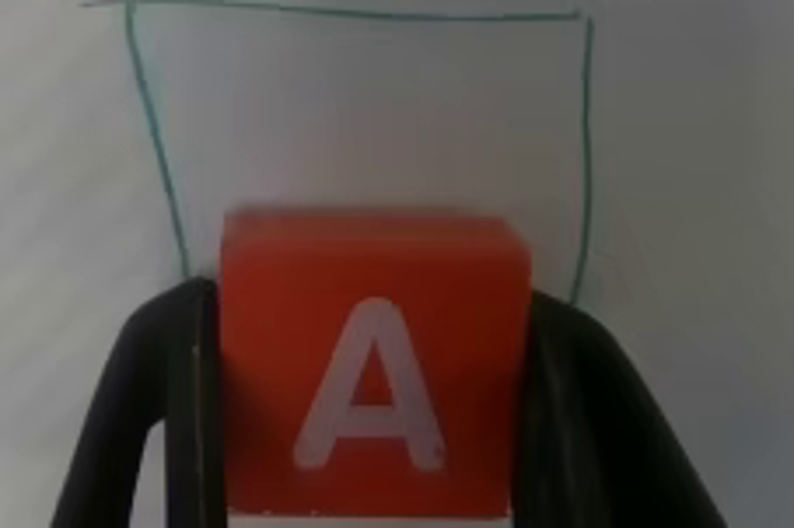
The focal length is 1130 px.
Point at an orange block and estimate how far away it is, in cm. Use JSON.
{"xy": [369, 298], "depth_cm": 10.6}
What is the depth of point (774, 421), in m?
0.133
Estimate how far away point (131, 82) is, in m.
0.119
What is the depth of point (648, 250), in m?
0.126
